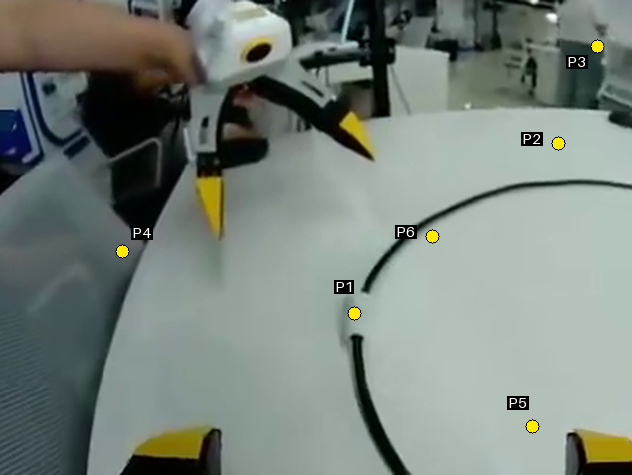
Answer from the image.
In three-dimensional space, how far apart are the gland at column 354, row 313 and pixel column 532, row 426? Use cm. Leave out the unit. 13.8
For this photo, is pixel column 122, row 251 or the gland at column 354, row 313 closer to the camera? gland at column 354, row 313
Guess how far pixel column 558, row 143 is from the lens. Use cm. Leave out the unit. 45.3
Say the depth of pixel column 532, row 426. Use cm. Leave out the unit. 14.0
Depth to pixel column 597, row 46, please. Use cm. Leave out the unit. 208.5
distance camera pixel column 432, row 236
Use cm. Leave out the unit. 29.8
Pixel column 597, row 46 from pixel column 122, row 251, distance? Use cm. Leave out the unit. 375.2
